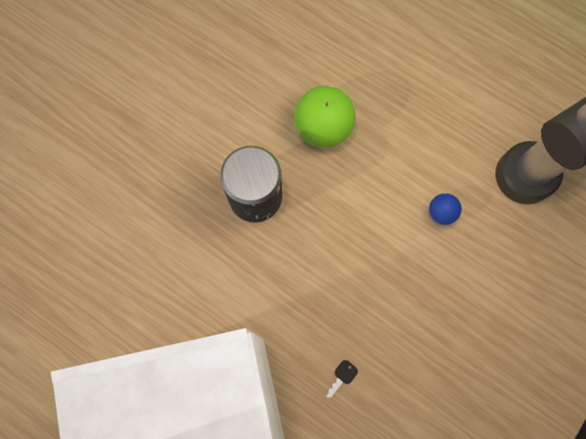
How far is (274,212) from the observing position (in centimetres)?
79.7

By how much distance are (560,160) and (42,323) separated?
26.43 inches

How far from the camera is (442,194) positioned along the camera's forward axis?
788 millimetres

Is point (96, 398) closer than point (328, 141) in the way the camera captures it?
Yes

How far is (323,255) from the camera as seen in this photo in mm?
802

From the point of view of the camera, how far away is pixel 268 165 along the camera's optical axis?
0.714m

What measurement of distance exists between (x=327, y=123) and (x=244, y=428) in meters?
0.419

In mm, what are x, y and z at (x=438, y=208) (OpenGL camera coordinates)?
(190, 14, -778)

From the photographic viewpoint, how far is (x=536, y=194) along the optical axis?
78.7 cm

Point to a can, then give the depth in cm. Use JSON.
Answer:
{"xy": [252, 183], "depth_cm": 70.9}

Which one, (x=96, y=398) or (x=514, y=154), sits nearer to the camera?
(x=96, y=398)

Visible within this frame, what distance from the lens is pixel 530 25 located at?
34.65 inches

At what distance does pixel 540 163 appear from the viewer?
727 millimetres

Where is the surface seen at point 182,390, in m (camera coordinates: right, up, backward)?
(-0.091, -0.140, -0.487)

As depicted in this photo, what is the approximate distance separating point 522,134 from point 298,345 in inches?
17.03

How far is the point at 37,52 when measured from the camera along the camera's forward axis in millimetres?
864

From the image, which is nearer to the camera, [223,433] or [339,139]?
[223,433]

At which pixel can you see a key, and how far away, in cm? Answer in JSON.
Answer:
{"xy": [343, 376], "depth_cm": 76.4}

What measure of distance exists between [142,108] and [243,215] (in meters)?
0.225
